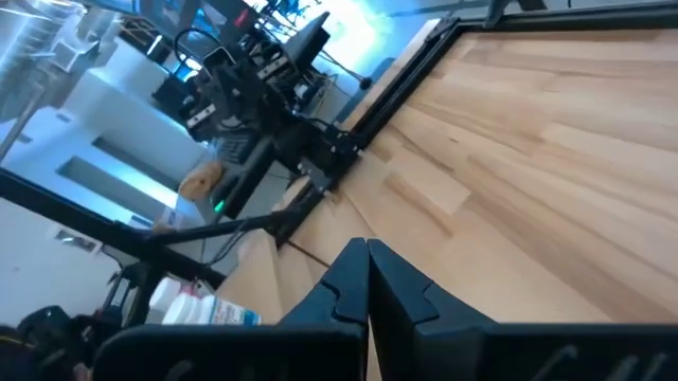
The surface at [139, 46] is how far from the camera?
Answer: Approximately 4.504 m
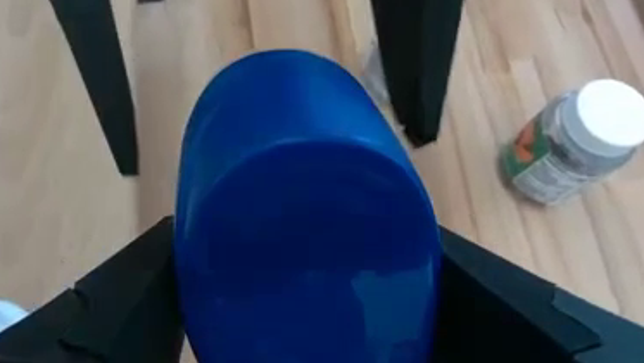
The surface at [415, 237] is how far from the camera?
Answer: Approximately 0.083 m
